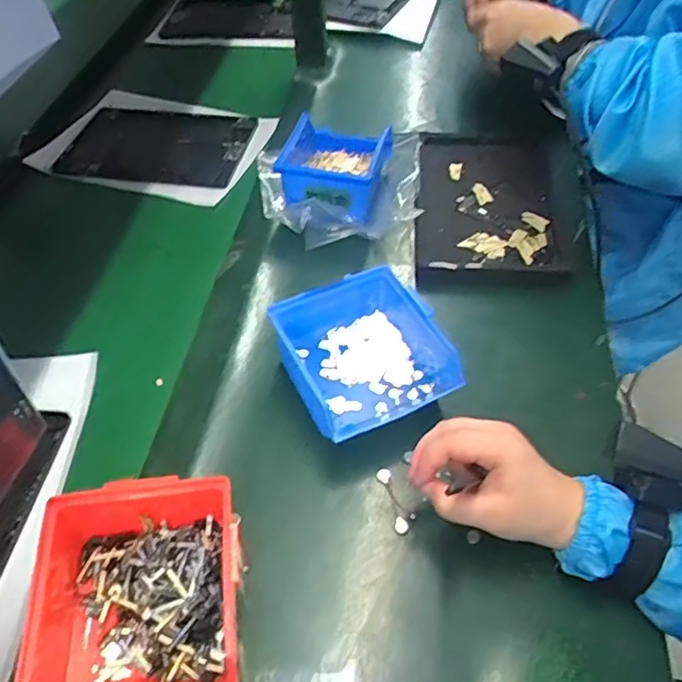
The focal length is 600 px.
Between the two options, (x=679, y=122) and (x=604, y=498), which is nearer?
(x=604, y=498)

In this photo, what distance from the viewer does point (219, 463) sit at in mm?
488

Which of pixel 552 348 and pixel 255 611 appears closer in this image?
pixel 255 611

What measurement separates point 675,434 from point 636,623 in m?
0.937

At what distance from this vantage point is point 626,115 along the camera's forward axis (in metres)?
0.506

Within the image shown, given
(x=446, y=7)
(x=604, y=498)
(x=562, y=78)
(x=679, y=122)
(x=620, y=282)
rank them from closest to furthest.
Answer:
(x=604, y=498), (x=679, y=122), (x=562, y=78), (x=620, y=282), (x=446, y=7)

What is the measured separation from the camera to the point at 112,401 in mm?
565

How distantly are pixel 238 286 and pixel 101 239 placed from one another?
1.576ft

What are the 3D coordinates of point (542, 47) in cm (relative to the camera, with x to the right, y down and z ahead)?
(18.6, -27.1, 55.6)

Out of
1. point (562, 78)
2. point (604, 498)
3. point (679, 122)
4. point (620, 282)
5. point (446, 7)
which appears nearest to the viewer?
point (604, 498)

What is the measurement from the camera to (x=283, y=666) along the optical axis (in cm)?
39.5

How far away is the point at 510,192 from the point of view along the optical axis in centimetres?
67.6

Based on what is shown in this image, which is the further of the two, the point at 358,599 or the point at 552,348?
the point at 552,348

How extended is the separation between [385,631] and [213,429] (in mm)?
211

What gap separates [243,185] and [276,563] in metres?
0.457

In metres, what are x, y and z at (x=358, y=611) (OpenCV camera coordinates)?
(0.012, 0.187, 0.417)

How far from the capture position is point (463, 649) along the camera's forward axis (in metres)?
0.396

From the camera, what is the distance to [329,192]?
63.1 cm

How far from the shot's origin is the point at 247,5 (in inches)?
39.95

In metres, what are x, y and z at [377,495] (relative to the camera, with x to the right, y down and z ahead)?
(0.029, 0.121, 0.471)

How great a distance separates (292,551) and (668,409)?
1.034 m

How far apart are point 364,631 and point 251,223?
1.459 ft

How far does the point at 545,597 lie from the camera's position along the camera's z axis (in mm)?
412
